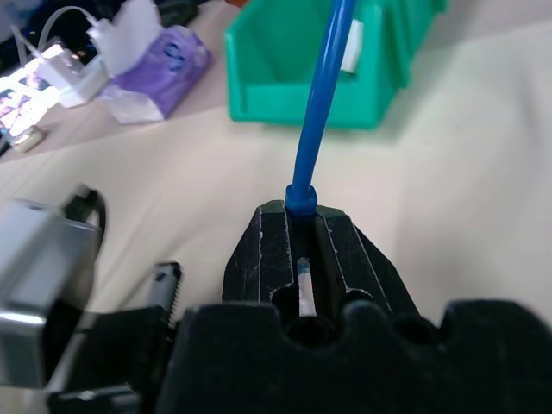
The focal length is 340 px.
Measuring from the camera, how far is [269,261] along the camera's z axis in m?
0.070

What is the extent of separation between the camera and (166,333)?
151 mm

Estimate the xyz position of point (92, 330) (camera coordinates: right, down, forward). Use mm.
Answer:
(-74, 52, 141)

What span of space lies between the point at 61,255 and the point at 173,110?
0.300m

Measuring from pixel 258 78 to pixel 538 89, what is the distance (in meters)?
0.173

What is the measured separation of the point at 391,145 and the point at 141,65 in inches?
11.43

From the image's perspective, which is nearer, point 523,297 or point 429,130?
point 523,297

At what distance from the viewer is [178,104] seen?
1.273 feet

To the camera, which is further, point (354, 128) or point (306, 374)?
point (354, 128)

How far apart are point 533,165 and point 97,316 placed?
21.3 cm

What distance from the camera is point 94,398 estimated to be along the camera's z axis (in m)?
0.122

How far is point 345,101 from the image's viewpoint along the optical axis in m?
0.209

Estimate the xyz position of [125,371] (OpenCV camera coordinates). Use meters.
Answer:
(-0.055, 0.062, 0.127)

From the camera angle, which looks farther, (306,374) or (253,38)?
(253,38)

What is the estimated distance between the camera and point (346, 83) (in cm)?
20.6

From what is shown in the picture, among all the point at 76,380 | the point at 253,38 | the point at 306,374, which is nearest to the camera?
the point at 306,374

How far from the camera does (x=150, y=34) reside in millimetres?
404

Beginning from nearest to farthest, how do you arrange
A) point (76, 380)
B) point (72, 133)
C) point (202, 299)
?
point (76, 380) → point (202, 299) → point (72, 133)

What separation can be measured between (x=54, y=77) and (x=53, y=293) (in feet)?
1.990

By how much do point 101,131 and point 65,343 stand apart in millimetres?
373

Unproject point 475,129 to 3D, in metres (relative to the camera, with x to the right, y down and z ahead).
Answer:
(0.114, -0.043, 0.191)

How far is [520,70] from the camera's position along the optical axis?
0.205 meters

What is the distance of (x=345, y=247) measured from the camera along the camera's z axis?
7.6cm
